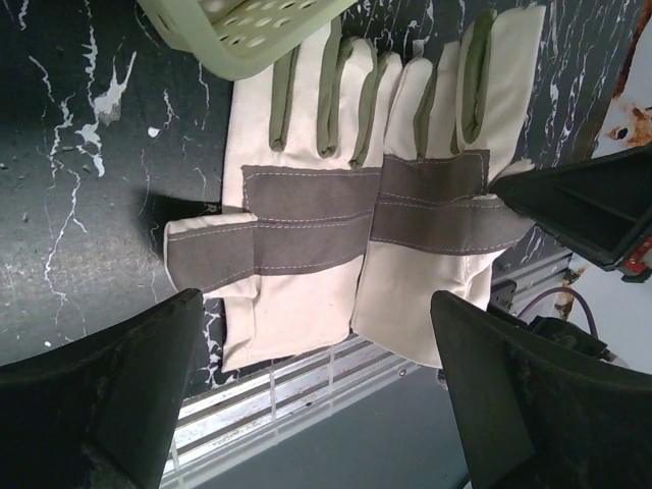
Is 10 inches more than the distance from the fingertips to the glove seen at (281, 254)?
yes

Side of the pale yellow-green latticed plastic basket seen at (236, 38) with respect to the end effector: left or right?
Left for the pale yellow-green latticed plastic basket seen at (236, 38).

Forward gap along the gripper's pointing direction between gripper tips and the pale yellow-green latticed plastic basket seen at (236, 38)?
It's 10 centimeters.

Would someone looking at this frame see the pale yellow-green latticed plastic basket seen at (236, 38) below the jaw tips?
No.

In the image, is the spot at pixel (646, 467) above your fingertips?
No.

